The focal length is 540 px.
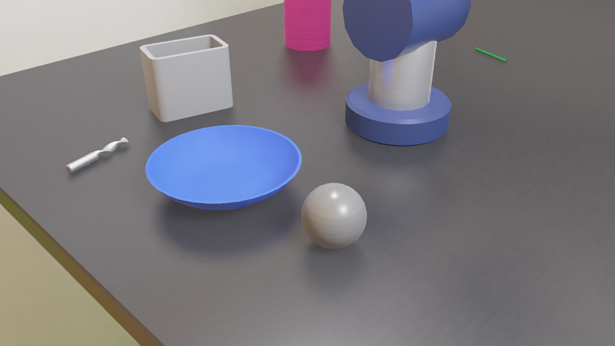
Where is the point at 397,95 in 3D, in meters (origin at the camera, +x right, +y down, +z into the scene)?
(0.103, -0.090, 0.627)

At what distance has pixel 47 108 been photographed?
0.73 metres

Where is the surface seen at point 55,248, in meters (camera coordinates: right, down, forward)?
(-0.227, 0.068, 0.491)

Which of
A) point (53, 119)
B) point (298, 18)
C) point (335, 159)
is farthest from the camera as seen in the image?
point (298, 18)

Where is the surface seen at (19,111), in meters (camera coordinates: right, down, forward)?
(-0.380, -0.081, 0.719)

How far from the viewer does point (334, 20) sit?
1.07 metres

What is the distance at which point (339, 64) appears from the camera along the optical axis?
865 millimetres

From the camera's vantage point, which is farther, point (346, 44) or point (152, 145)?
point (346, 44)

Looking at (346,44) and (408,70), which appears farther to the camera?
(346,44)

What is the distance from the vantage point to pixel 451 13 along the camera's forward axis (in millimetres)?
589

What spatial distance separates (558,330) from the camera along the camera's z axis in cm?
39.8

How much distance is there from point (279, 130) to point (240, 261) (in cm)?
24.6

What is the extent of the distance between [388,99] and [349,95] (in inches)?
2.39

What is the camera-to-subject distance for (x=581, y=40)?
0.96 metres

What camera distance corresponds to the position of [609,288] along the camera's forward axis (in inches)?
17.10

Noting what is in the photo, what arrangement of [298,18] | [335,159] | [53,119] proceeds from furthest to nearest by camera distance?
[298,18] > [53,119] > [335,159]

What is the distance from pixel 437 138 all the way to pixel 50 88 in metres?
0.55

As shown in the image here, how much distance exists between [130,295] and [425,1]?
1.304 feet

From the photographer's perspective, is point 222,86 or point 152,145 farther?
point 222,86

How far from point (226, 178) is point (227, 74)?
19.1 cm

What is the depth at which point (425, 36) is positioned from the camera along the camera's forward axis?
22.81 inches

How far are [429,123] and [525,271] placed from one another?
0.733 ft

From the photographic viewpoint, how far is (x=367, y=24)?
59.2 cm
